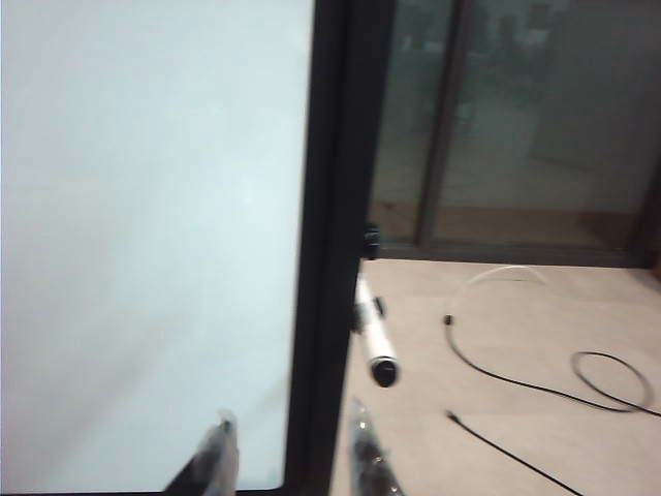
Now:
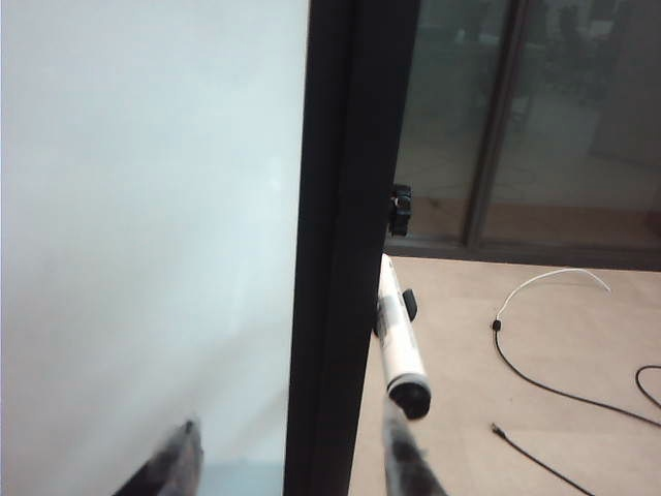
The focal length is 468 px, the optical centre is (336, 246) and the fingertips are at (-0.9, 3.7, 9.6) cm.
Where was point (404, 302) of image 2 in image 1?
[377, 306]
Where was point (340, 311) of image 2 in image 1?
[328, 316]
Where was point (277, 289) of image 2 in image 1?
[280, 300]
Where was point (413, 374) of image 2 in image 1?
[387, 357]
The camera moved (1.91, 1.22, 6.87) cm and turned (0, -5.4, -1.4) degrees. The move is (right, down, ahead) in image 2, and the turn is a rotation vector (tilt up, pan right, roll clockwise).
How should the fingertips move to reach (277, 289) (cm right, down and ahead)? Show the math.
Same point in image 1: (280, 300)
Lens distortion: small
Corrected for the turn = (280, 300) rotated by (0, 5.4, 1.4) degrees = (323, 299)
Parallax in x = 323 − 277 = 46 px
Pixels from centre = 323 − 336 = -13 px
Depth = (focal length × move right − pixels from centre × move ahead) / parallax = (468 × 1.91 − (-13) × 6.87) / 46 = (893.88 − (-89.31)) / 46 = 983.19 / 46 = 21.4 cm
Right of the camera = (x − centre x) × depth / focal length = (277 − 336) × 21.4 / 468 = -2.7 cm
Down from the camera = (y − centre y) × depth / focal length = (289 − 246) × 21.4 / 468 = 2.0 cm
From the fingertips = (right, down, depth) − fingertips = (-2.7, 2.0, 21.4) − (-0.9, 3.7, 9.6) = (-1.8, -1.7, 11.8) cm
Would the fingertips close on that exact spot? no
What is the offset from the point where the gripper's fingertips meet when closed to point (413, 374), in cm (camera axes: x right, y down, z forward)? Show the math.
Same point in image 1: (387, 357)
Lens distortion: small
Corrected for the turn = (387, 357) rotated by (0, 5.4, 1.4) degrees = (429, 360)
Parallax in x = 429 − 413 = 16 px
Pixels from centre = 429 − 336 = 93 px
Depth = (focal length × move right − pixels from centre × move ahead) / parallax = (468 × 1.91 − 93 × 6.87) / 16 = (893.88 − 638.91) / 16 = 254.97 / 16 = 15.9 cm
Right of the camera = (x − centre x) × depth / focal length = (413 − 336) × 15.9 / 468 = 2.6 cm
Down from the camera = (y − centre y) × depth / focal length = (374 − 246) × 15.9 / 468 = 4.3 cm
From the fingertips = (right, down, depth) − fingertips = (2.6, 4.3, 15.9) − (-0.9, 3.7, 9.6) = (3.5, 0.6, 6.3) cm
Would the fingertips close on that exact spot? no
